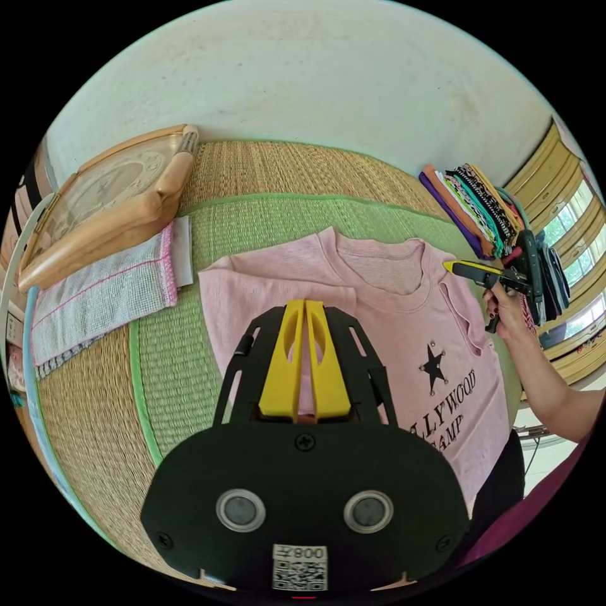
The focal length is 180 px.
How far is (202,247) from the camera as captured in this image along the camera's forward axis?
0.782 ft

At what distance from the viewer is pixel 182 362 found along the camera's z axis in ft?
0.585

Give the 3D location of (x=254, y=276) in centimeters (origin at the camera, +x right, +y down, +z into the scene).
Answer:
(-6.9, -4.2, 23.3)

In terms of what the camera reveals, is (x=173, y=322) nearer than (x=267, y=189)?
Yes

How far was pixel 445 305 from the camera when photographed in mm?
346

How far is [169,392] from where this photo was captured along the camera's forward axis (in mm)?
159

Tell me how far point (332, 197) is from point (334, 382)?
16.32 inches

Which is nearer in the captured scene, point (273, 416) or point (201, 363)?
point (273, 416)

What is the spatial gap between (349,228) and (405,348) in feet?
0.840

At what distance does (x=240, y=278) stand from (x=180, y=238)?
127 millimetres

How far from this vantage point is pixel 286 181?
1.152 ft

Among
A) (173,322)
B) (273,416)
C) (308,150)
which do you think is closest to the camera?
(273,416)

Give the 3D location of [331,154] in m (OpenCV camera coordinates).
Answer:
(0.091, -0.534, 0.476)

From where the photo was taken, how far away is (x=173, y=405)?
0.508ft

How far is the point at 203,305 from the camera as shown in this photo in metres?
0.206

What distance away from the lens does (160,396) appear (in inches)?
6.01

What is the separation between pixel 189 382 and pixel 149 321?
9.9 centimetres

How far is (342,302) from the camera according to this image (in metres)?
0.262

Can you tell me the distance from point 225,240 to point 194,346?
168 millimetres

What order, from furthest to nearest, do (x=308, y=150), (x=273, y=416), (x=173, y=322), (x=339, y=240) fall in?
(x=308, y=150) > (x=339, y=240) > (x=173, y=322) > (x=273, y=416)

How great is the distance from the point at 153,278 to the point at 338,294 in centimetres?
26.3

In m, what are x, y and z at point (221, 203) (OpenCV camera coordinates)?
(-0.157, -0.196, 0.279)

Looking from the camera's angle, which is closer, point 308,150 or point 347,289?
point 347,289
